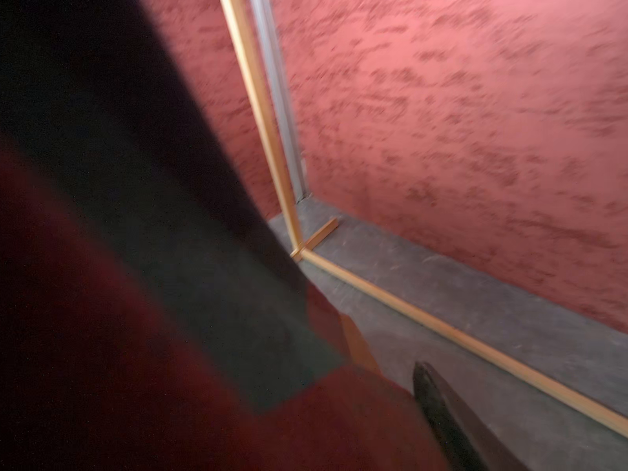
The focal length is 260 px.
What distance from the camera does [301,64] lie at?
630 mm

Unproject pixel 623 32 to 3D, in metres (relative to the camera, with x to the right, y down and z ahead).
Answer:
(0.310, -0.189, 0.249)

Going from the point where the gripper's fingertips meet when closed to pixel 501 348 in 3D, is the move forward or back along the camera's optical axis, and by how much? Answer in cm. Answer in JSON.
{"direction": "forward", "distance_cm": 29.0}

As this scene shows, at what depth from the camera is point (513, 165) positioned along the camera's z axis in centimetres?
37.9

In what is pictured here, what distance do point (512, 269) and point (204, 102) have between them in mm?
728

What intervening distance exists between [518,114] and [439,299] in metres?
0.293

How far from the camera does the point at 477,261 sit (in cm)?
50.7

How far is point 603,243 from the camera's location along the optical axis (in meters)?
0.340

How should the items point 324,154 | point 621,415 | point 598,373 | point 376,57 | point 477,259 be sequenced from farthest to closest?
point 324,154
point 477,259
point 376,57
point 598,373
point 621,415

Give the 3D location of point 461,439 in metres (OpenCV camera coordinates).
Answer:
(0.035, 0.045, 0.062)

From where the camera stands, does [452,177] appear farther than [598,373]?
Yes

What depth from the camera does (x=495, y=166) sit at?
40.0 centimetres

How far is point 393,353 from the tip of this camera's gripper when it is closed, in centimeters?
36.0

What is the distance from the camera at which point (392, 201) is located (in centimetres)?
60.6

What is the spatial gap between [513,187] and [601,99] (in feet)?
0.440

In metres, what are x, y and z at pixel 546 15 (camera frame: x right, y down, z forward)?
(0.263, -0.231, 0.283)

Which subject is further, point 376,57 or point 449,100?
point 376,57

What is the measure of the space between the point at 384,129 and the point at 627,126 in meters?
0.337

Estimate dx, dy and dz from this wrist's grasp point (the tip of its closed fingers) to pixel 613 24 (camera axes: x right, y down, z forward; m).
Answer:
(0.298, -0.247, 0.155)

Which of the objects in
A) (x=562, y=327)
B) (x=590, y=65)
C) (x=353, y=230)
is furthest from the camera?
(x=353, y=230)

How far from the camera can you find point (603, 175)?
0.309 meters

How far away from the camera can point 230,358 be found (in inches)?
2.17

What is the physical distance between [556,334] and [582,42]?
0.358 meters

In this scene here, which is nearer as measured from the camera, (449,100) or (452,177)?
(449,100)

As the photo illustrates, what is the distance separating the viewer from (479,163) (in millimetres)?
414

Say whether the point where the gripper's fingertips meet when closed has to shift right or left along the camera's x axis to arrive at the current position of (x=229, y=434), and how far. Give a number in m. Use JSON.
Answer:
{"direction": "left", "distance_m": 0.019}

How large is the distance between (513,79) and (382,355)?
1.323 feet
